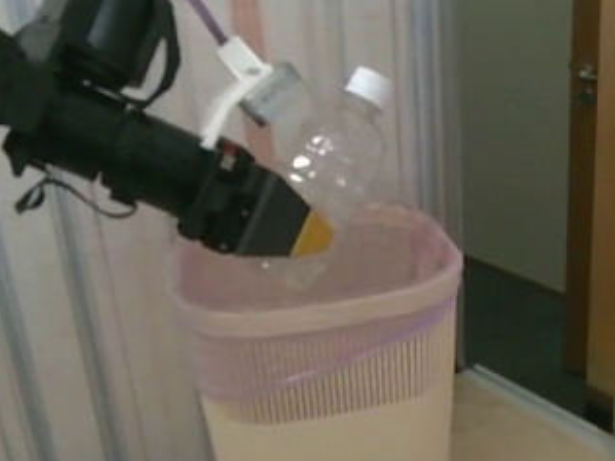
What distance is point [481, 425] from the camera at? [cm] Answer in a sentence. I'd say 91.9 cm.
What distance is point [76, 51] from the camera at? [cm] Answer in a sentence. I'd say 47.5 cm.
What distance is point [510, 10] from the camera at? [cm] Answer in a sentence. I'd say 286.9 cm.
